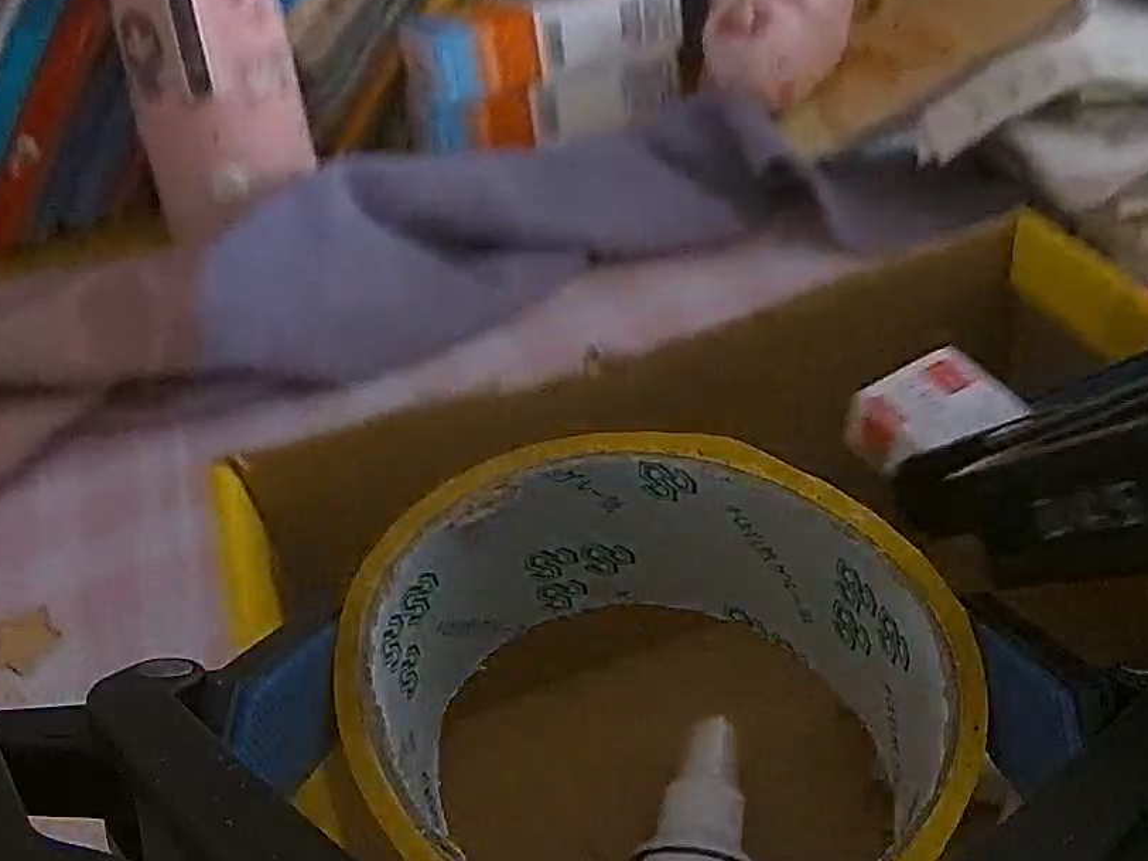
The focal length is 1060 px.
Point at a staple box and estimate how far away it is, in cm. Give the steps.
Position in the image: (928, 406)
Edge pixels: (846, 441), (993, 377)
Apparent size = sqrt((993 - 846)^2 + (441 - 377)^2) = 160 px
True size: about 3.6 cm
Distance from the camera = focal length * true size / apparent size = 1060 * 3.6 / 160 = 23.9 cm
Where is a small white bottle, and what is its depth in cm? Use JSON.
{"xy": [694, 800], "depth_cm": 25.4}
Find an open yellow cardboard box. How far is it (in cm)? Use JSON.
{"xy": [1080, 272], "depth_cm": 28.8}
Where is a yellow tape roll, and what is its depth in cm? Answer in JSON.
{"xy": [518, 580], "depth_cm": 15.5}
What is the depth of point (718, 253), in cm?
54.1
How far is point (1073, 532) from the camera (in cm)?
12.7
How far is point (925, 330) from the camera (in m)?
0.310
